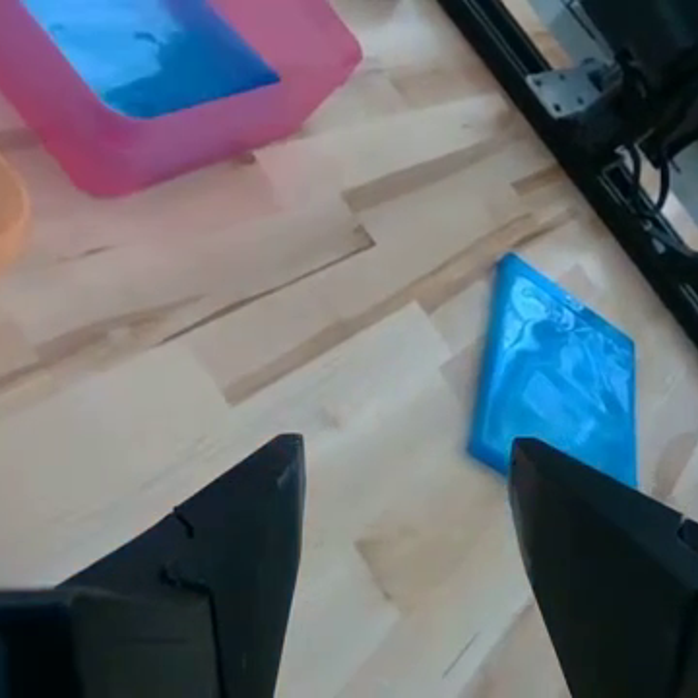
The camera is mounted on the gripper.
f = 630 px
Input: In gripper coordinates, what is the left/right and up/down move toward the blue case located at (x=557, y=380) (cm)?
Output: Right 13.3 cm, down 11.4 cm.
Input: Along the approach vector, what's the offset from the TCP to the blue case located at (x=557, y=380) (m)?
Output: 0.317 m.
